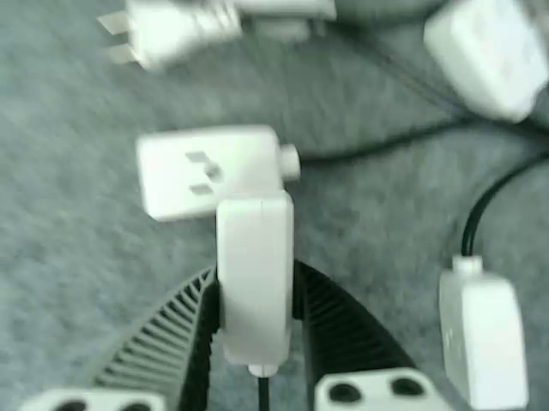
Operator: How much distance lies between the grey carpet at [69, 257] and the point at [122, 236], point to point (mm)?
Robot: Around 22 millimetres, point to point.
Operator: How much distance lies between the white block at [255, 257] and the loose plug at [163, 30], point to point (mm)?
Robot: Around 96 millimetres, point to point.
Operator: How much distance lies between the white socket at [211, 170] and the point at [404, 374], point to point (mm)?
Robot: Around 95 millimetres, point to point.
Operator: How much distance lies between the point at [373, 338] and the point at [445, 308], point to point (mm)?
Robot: Around 92 millimetres, point to point.
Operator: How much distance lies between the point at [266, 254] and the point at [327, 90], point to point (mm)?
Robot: Around 92 millimetres, point to point.
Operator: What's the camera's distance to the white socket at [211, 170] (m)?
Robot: Close to 0.144 metres.
